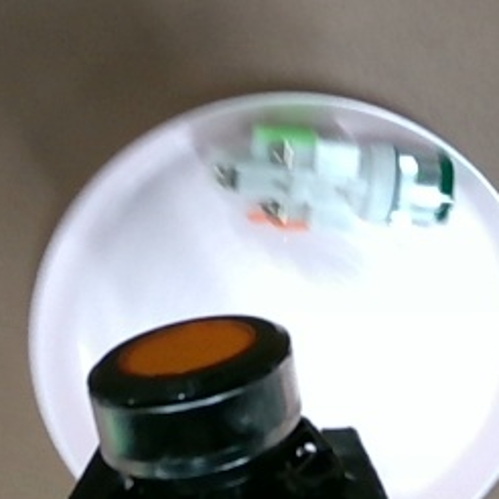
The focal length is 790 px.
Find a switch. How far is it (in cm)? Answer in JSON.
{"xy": [193, 392], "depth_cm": 12.2}
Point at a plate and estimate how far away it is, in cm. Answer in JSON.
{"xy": [465, 349], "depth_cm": 29.7}
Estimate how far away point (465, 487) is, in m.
0.297
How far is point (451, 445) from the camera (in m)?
0.301
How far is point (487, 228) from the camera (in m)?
0.283
